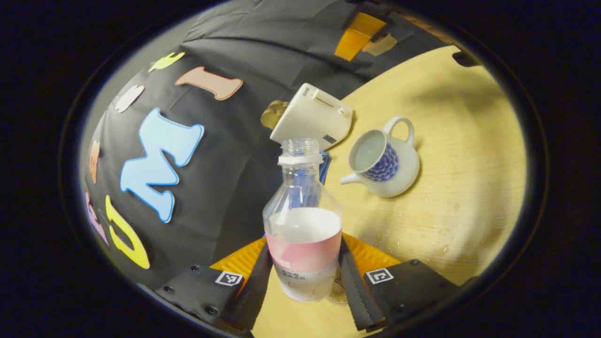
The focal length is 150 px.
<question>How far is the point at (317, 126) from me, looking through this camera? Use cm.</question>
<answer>The depth of the point at (317, 126) is 33.0 centimeters.</answer>
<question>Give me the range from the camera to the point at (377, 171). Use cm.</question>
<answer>From where the picture was taken, the point at (377, 171) is about 14.8 centimeters away.</answer>
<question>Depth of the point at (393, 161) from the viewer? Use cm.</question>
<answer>From the lens, the point at (393, 161) is about 14.2 centimeters away.</answer>
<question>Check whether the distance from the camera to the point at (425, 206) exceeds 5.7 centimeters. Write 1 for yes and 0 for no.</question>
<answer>1</answer>
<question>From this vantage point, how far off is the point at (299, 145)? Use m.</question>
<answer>The point at (299, 145) sits 0.099 meters from the camera.</answer>
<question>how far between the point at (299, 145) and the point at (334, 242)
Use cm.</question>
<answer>The actual distance between the point at (299, 145) and the point at (334, 242) is close to 8.2 centimeters.</answer>
